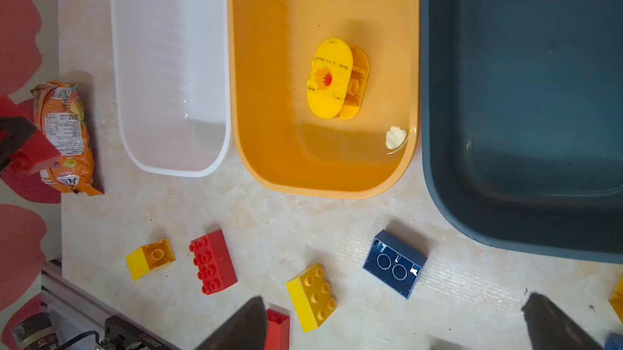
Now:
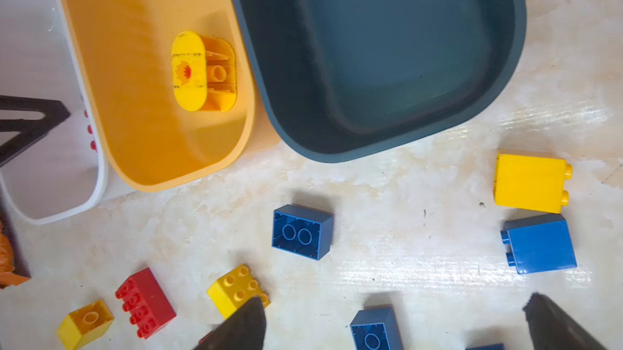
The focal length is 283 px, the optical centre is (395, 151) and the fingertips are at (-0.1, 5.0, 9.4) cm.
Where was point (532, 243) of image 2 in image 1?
out of view
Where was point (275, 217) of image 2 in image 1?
[374, 242]
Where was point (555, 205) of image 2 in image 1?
out of view
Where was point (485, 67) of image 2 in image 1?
out of view
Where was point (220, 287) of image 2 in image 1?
[301, 284]
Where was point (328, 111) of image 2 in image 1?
[460, 162]
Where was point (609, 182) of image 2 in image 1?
out of view
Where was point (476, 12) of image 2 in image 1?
out of view
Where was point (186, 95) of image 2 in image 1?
[320, 101]
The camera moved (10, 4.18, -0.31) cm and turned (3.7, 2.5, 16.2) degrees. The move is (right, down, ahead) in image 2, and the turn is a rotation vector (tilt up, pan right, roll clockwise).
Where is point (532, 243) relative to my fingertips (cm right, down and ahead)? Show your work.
Same point in image 1: out of view, so can't triangulate
Depth by eye: about 19.5 cm
Right of the camera: about 9.4 cm
Down from the camera: about 5.9 cm
Offset = (right, down, depth) - fingertips = (9.4, 5.9, 19.5) - (-0.1, 5.0, 9.4) = (9.5, 0.9, 10.1) cm
If I closed now, would that point be between the fingertips? no
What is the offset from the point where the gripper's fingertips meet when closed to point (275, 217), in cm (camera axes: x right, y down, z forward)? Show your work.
Same point in image 1: (374, 242)
Lens distortion: small
With the camera's turn undone = (374, 242) rotated by (-3.7, -2.5, -16.2) degrees = (391, 267)
Parallax in x = 391 - 275 = 116 px
Pixels from centre = 391 - 395 = -4 px
Depth = (focal length * move right - pixels from centre * move ahead) / parallax = (283 * 10 - (-4) * (-0.31)) / 116 = (2830 - 1.24) / 116 = 2828.76 / 116 = 24.4 cm
Right of the camera: about -10.4 cm
Down from the camera: about 5.3 cm
Offset = (right, down, depth) - fingertips = (-10.4, 5.3, 24.4) - (-0.1, 5.0, 9.4) = (-10.3, 0.3, 15.0) cm
If I closed now, would that point be between the fingertips? no
